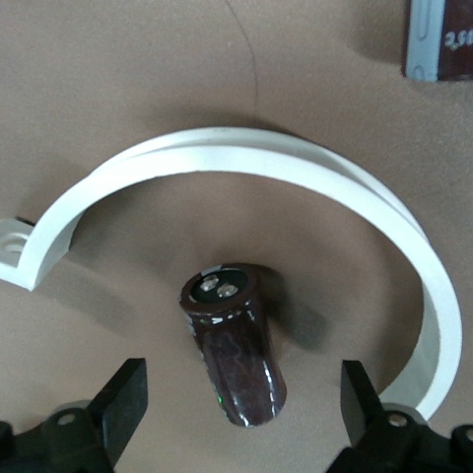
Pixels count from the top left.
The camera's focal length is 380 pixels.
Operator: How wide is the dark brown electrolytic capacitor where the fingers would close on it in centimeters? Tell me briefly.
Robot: 2.6cm or so.
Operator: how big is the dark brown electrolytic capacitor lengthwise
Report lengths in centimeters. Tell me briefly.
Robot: That's around 6.6cm.
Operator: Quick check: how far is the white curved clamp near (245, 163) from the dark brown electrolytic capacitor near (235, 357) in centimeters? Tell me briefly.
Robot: That's roughly 7.2cm.
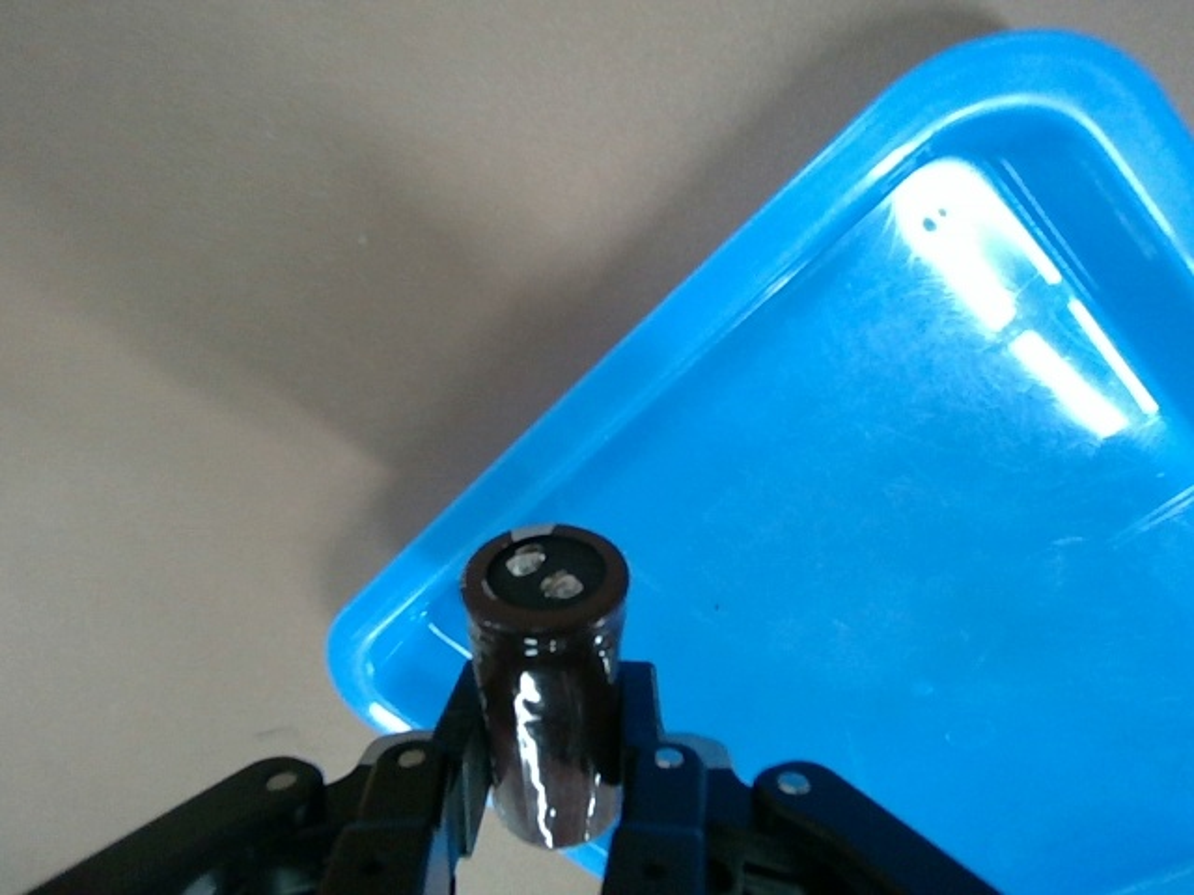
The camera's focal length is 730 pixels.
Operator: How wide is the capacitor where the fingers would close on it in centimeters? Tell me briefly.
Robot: 2.5cm or so.
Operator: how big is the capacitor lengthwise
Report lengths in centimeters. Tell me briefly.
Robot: That's around 6.3cm.
